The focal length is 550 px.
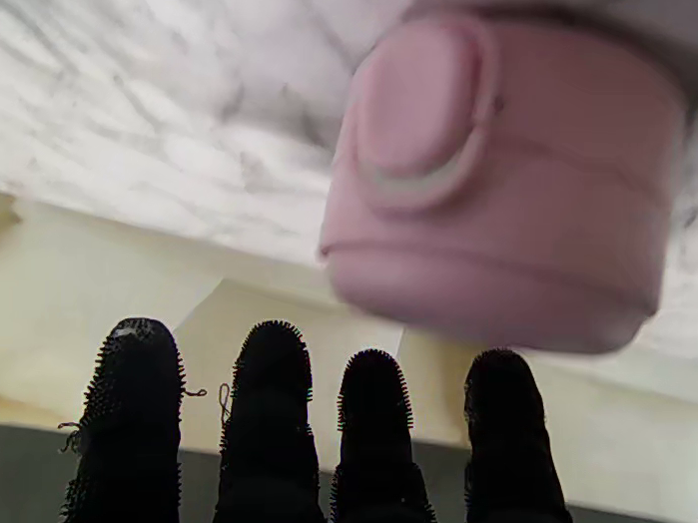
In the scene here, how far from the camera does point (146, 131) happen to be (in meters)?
0.180

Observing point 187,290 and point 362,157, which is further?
point 187,290

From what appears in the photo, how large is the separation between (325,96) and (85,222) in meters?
0.368

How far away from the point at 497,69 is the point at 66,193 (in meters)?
0.302

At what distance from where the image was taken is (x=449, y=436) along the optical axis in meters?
0.555

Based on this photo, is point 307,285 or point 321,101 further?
point 307,285

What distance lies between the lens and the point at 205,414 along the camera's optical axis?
0.473 m

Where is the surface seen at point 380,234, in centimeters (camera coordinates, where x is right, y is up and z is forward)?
(0.5, 0.4, 7.7)

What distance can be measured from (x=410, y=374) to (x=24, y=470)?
1.080ft

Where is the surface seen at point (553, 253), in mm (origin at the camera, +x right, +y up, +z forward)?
(29, 1, 76)

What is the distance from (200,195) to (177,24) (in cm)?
14.9

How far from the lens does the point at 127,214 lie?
34.2 centimetres

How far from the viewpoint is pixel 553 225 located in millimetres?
76

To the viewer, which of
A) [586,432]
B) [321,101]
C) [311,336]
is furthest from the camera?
[586,432]

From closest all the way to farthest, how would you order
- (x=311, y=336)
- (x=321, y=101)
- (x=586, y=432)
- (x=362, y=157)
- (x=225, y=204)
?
(x=362, y=157), (x=321, y=101), (x=225, y=204), (x=311, y=336), (x=586, y=432)

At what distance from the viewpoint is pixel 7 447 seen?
422mm

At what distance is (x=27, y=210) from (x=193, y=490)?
259mm

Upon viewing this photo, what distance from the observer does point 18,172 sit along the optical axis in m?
0.289

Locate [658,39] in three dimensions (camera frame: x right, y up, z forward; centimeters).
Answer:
(4.7, 3.4, 7.9)

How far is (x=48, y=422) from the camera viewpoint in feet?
1.410

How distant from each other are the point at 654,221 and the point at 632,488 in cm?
66.1

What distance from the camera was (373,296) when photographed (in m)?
0.079

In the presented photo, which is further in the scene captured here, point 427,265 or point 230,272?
point 230,272
